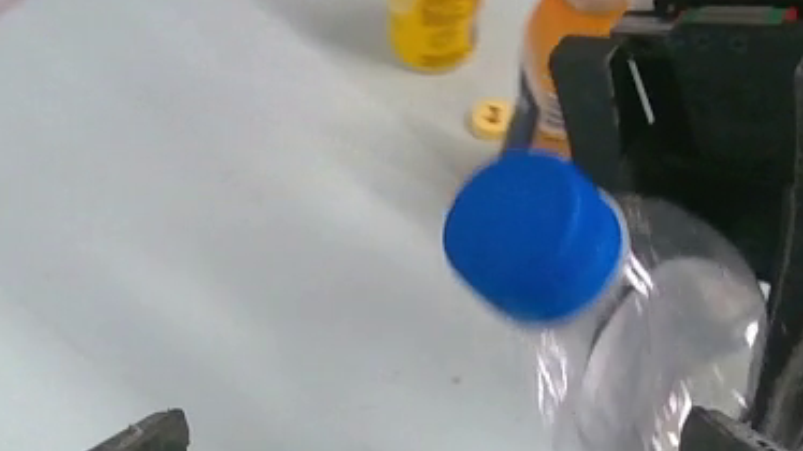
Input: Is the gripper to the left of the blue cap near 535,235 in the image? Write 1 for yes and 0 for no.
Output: 1
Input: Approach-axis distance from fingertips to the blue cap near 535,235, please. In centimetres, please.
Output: 2.8 cm.
